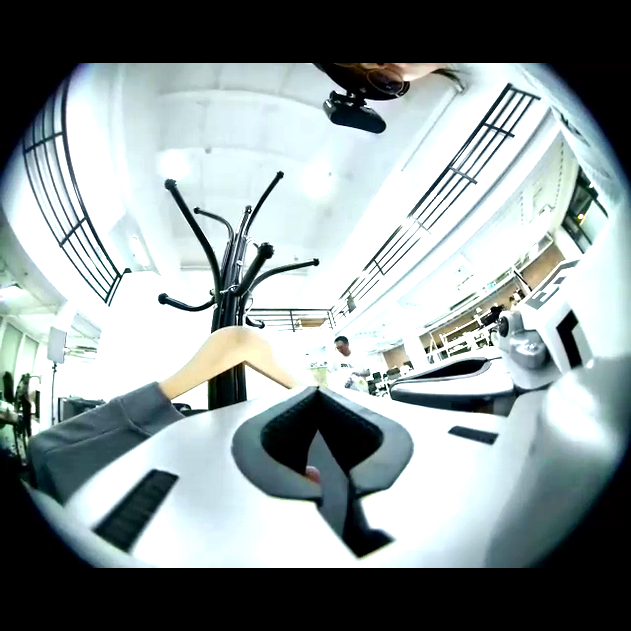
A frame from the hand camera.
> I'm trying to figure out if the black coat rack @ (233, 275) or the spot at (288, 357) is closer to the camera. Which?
the black coat rack @ (233, 275)
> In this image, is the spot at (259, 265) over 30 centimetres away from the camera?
no
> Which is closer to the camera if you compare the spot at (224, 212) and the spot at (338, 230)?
the spot at (224, 212)
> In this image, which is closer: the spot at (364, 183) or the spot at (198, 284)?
the spot at (364, 183)
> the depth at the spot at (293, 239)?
~490 centimetres
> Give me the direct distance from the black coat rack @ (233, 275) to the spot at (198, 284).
~706 centimetres
